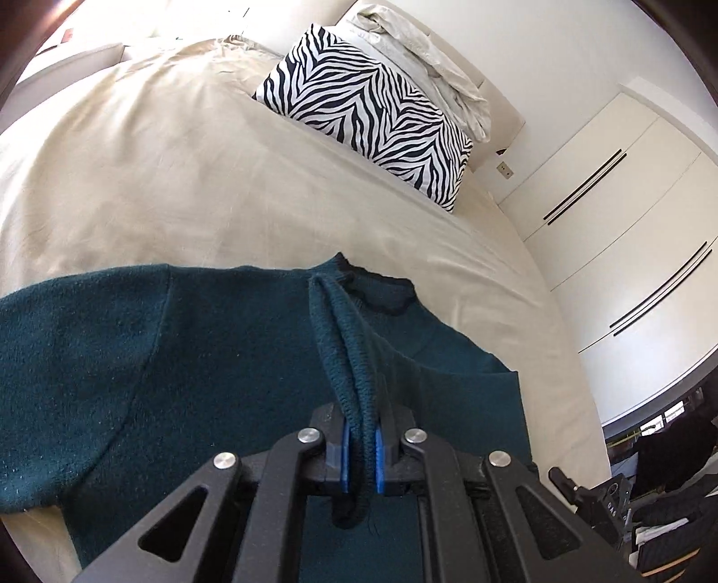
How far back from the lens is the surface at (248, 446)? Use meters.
Approx. 0.136 m.
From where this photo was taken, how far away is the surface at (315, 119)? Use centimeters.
Approx. 48.7 cm.
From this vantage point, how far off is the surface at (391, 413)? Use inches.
Approx. 3.5 in.
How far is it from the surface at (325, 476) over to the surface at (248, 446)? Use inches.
Approx. 3.9 in.
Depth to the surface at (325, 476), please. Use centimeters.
Approx. 6.4 cm.
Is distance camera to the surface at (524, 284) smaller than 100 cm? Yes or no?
Yes.
